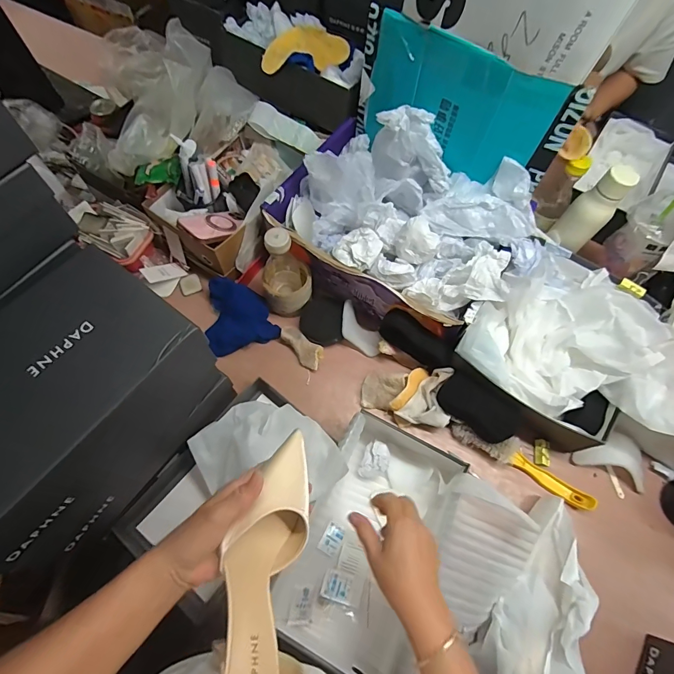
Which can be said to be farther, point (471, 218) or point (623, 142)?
point (623, 142)

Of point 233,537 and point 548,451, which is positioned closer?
point 233,537

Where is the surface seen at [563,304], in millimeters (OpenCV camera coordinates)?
(366, -52, 613)

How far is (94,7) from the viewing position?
1.647 meters

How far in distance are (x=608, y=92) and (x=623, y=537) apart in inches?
42.39

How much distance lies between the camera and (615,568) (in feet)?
1.915

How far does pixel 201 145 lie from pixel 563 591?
0.963 m

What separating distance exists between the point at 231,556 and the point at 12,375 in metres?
0.284

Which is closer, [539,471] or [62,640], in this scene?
[62,640]

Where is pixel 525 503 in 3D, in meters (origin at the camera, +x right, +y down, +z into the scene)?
(0.309, 0.273, 0.622)

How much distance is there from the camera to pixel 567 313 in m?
0.614

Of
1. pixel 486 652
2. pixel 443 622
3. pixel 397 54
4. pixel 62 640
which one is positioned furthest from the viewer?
pixel 397 54

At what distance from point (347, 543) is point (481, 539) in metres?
0.194

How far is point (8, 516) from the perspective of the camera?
333mm

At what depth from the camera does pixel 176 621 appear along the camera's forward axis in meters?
0.512

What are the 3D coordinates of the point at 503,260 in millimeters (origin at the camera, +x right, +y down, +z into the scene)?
(258, -118, 588)

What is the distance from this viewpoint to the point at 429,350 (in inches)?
25.34

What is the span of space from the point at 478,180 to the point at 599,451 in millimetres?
501

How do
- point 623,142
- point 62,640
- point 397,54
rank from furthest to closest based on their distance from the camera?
1. point 623,142
2. point 397,54
3. point 62,640

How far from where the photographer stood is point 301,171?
2.308ft

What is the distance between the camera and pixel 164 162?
73.9 centimetres

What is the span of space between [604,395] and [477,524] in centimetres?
30.6

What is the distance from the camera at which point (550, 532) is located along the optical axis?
0.550 metres
